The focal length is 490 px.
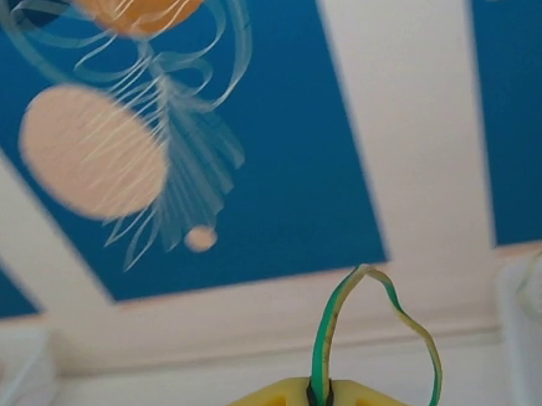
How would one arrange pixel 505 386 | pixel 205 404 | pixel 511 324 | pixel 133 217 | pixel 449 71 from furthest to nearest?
pixel 205 404, pixel 133 217, pixel 505 386, pixel 511 324, pixel 449 71

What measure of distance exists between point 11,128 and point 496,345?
2.102 ft

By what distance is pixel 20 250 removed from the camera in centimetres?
70.5

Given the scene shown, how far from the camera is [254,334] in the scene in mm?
723

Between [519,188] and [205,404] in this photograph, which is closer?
[519,188]

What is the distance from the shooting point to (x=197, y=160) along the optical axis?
0.56m

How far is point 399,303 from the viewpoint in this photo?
24.93 inches

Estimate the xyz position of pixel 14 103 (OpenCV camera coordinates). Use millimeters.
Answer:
(-280, -108, 566)

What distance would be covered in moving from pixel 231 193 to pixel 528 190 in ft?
1.09

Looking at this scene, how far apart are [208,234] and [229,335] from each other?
195 mm

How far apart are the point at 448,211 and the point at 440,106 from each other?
5.10 inches

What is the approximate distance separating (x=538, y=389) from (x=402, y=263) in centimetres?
20.5

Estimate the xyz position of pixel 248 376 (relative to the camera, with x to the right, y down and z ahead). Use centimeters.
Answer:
(-3.3, 25.1, 69.7)

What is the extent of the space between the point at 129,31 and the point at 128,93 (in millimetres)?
66

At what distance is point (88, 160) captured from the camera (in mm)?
594

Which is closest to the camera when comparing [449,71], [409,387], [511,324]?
[449,71]

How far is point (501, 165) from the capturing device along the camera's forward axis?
49.7 cm

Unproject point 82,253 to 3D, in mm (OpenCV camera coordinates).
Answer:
(-255, 70, 686)

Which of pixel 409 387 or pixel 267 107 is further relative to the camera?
pixel 409 387

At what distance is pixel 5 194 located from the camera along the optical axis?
2.127 feet

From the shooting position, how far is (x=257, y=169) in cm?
55.7

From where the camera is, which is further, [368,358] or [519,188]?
[368,358]

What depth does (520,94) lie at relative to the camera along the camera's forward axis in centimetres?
45.2
